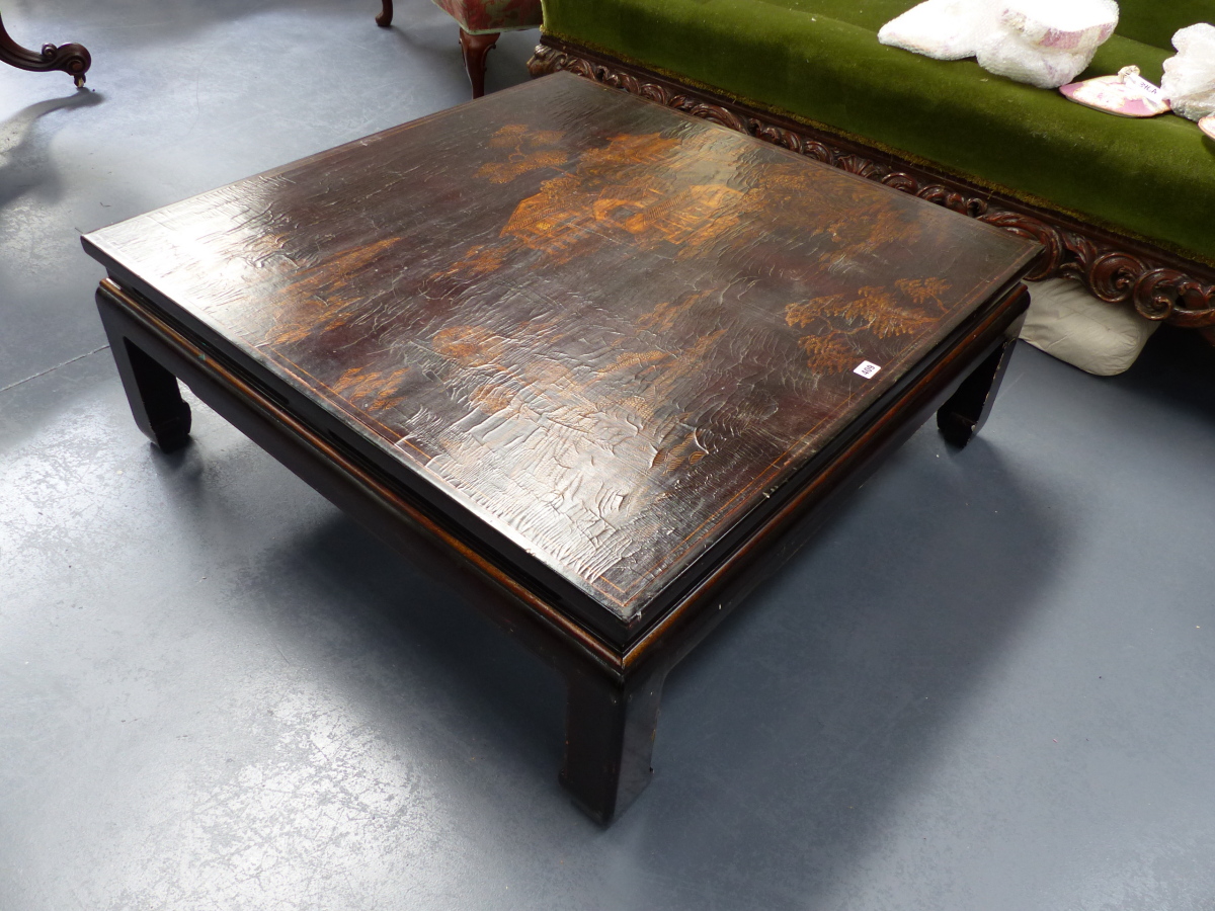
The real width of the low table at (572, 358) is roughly 3 feet.
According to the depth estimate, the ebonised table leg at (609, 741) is 6 feet from the camera.
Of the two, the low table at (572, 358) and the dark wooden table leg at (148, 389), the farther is the dark wooden table leg.
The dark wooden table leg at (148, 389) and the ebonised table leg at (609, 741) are 3 feet apart.
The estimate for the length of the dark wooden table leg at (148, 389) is 1 foot.
